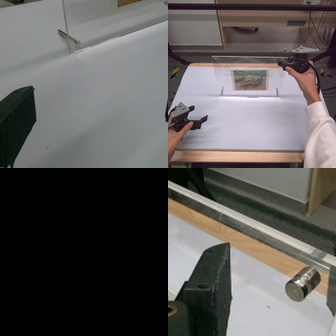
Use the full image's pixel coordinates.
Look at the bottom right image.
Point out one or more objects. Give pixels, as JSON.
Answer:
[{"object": "metal stud", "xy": [301, 283]}]

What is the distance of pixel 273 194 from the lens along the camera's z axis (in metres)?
1.614

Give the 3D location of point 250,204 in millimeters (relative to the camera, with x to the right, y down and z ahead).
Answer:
(-6, -288, 1643)

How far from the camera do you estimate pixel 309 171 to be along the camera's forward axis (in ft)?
4.539

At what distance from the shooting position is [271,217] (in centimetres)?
154.2

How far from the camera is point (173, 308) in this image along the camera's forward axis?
0.226ft

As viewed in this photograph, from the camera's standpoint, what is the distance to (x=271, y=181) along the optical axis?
5.143 feet

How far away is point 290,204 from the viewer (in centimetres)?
157.3

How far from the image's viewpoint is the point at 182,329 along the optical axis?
61 millimetres

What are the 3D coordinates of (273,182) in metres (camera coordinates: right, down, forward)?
(0.124, -0.407, 1.568)

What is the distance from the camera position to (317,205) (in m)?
1.591
